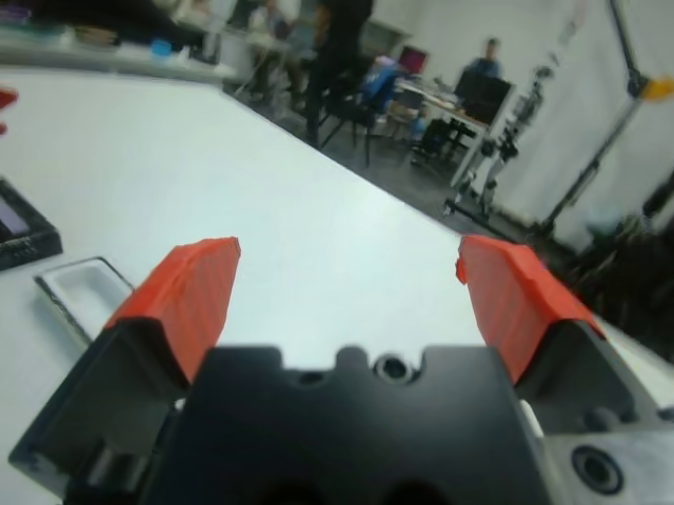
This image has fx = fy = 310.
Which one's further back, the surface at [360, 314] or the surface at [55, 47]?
surface at [55, 47]

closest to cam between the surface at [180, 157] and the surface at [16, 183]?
surface at [16, 183]

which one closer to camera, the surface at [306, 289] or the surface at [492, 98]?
surface at [306, 289]

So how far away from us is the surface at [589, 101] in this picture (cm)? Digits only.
227.0

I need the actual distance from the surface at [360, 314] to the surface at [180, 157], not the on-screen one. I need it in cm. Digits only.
37.9

